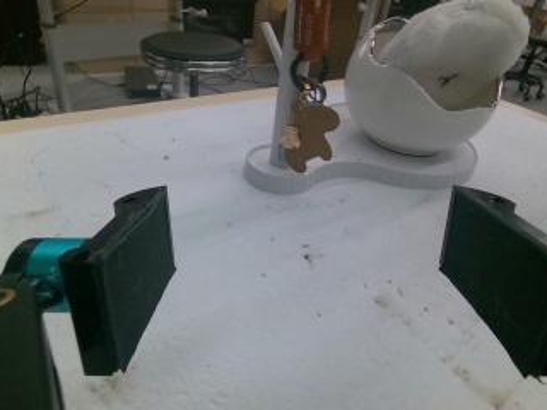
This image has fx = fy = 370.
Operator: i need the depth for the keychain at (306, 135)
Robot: 27 centimeters
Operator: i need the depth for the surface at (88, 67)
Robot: 226 centimeters
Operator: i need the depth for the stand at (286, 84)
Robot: 27 centimeters
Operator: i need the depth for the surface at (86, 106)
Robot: 191 centimeters
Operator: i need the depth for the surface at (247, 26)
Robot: 283 centimeters
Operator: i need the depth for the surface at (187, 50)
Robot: 107 centimeters
